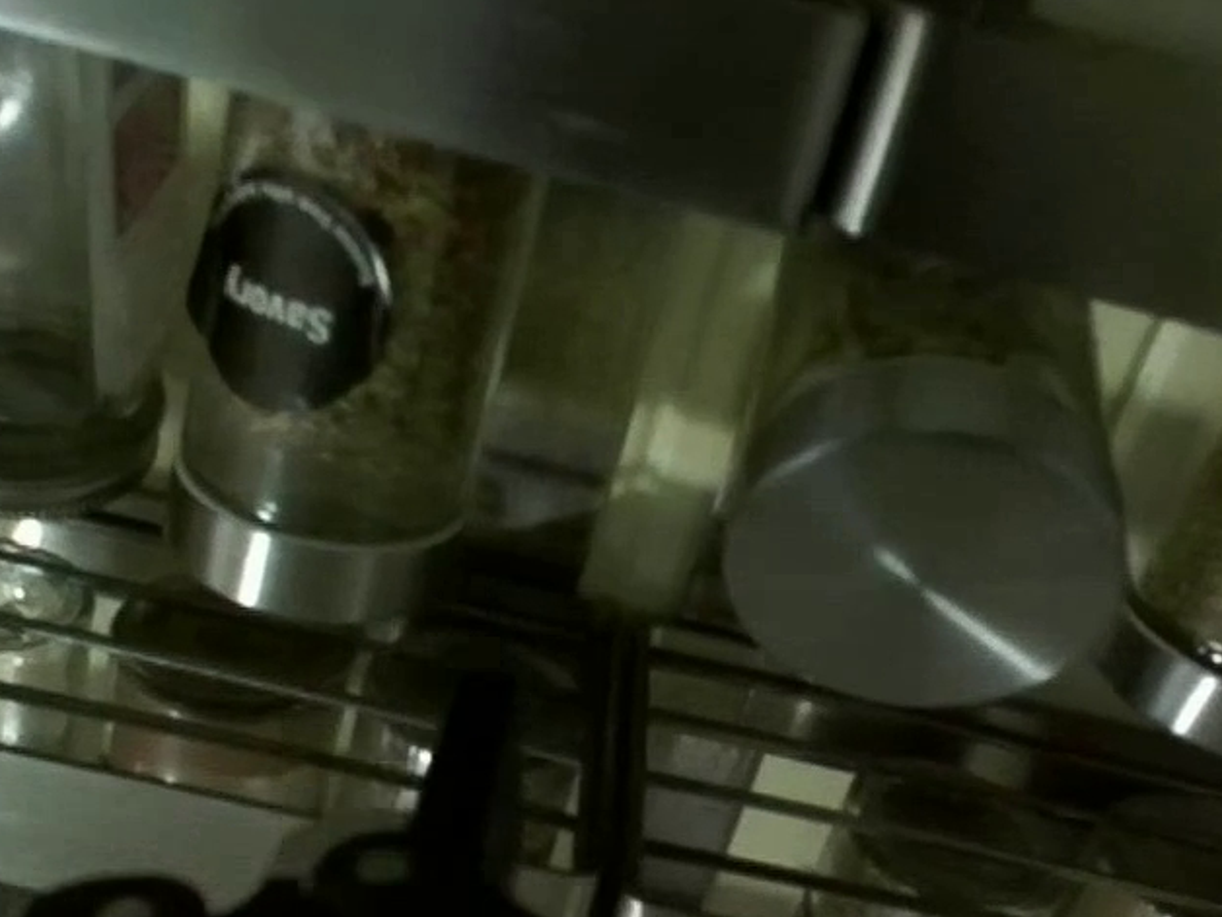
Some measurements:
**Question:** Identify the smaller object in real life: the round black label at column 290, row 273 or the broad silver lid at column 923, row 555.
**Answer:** the round black label

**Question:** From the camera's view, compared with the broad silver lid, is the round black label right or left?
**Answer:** left

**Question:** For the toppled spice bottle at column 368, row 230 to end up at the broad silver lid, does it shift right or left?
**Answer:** right

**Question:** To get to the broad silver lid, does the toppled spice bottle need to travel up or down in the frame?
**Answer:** down

